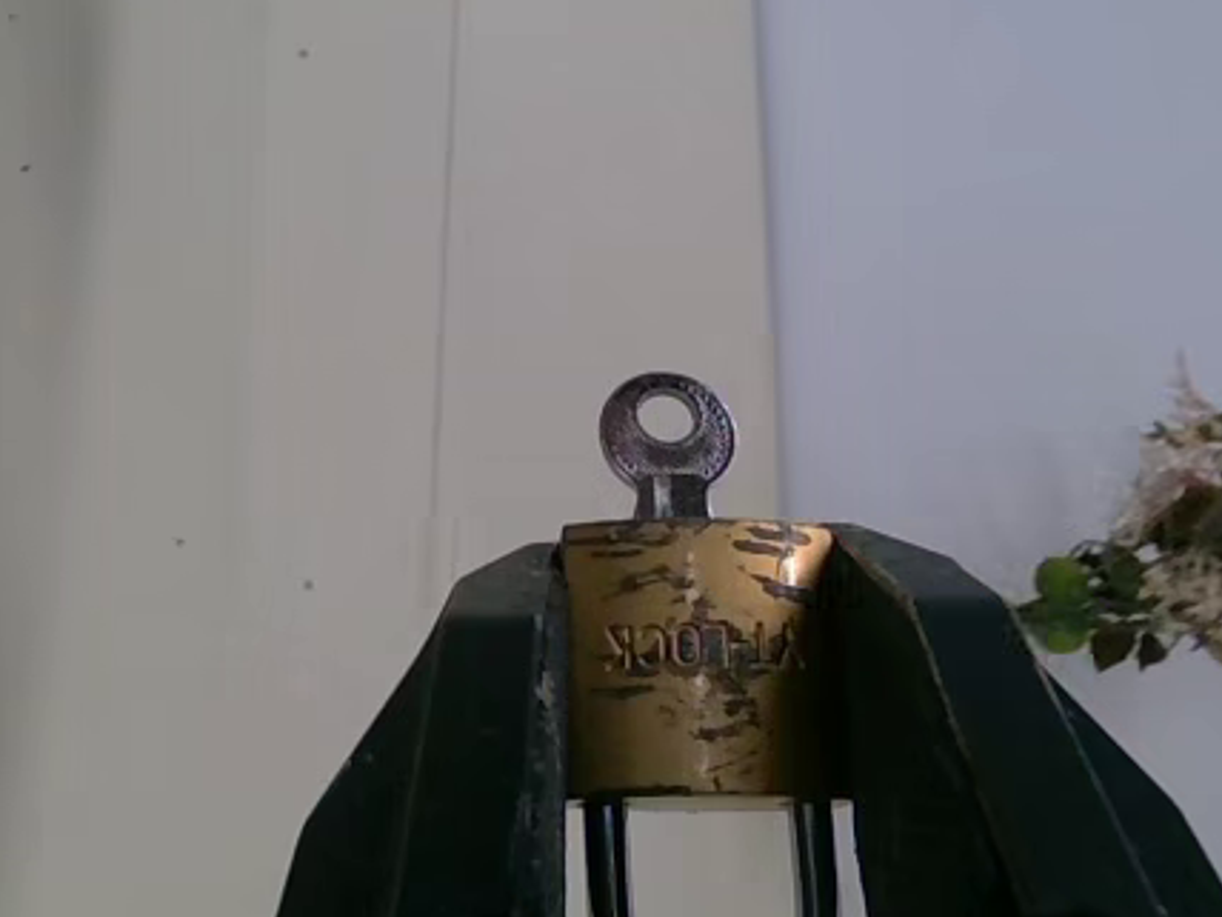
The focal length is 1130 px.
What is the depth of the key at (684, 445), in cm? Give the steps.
Real span ≈ 1.3 cm
Edge pixels: (601, 445), (735, 445)
Apparent span = 735 − 601 = 134 px
Depth = focal length × real span ÷ apparent span = 1130 × 1.3 ÷ 134 = 11.0 cm
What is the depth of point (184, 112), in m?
0.254
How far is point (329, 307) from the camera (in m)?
0.298
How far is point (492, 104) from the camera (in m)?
0.402
